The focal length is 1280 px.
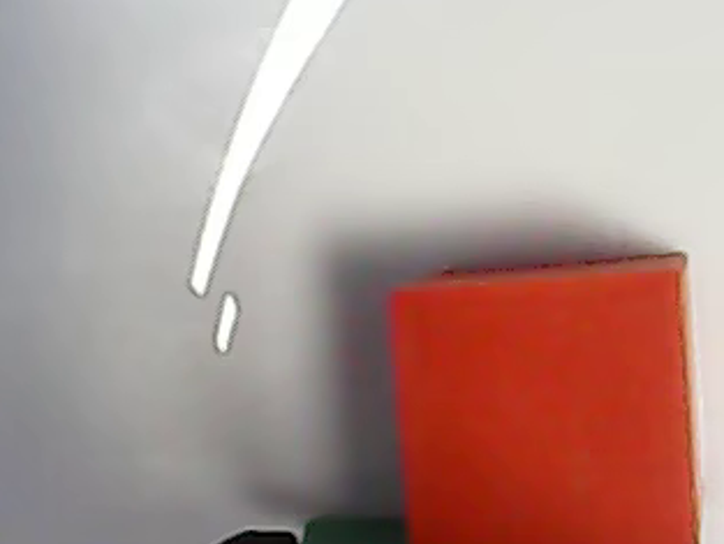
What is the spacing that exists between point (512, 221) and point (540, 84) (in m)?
0.012

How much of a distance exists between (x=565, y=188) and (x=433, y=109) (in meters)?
0.013

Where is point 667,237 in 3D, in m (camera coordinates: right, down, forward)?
(0.026, -0.003, 0.107)

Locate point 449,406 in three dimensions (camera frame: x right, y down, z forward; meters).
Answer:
(0.006, 0.010, 0.092)

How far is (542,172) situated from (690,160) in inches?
0.51

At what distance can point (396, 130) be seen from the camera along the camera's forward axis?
4.33 inches

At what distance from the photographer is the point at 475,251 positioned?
109 mm

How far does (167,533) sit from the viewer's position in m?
0.113

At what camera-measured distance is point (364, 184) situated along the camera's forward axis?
0.363 ft

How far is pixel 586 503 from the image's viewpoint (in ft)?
0.295

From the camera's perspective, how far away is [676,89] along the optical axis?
0.348 ft

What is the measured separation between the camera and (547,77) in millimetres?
108

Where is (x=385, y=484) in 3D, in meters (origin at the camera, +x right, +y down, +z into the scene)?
(0.002, 0.019, 0.110)

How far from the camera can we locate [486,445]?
0.299 ft

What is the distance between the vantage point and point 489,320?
0.297 ft

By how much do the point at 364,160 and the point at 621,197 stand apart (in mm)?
22

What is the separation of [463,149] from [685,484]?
0.119ft
